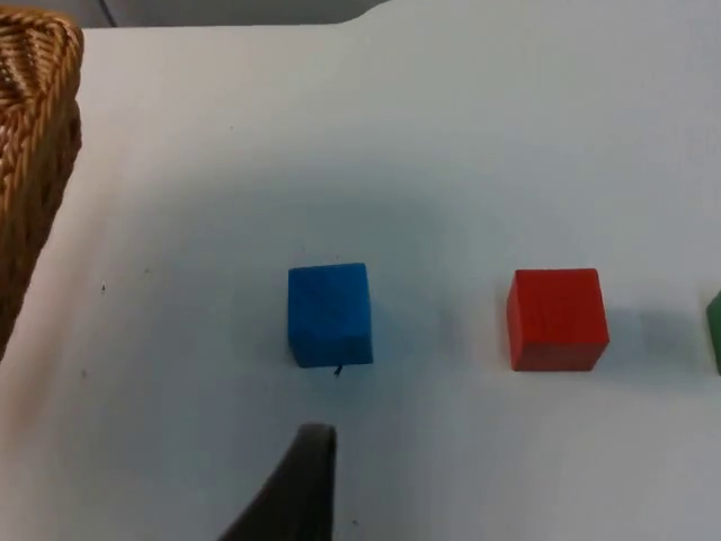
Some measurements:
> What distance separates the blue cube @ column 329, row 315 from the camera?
404 mm.
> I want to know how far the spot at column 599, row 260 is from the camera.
462 mm.
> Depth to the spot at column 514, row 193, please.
492 mm.
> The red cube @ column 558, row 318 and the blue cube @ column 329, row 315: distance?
131 mm.
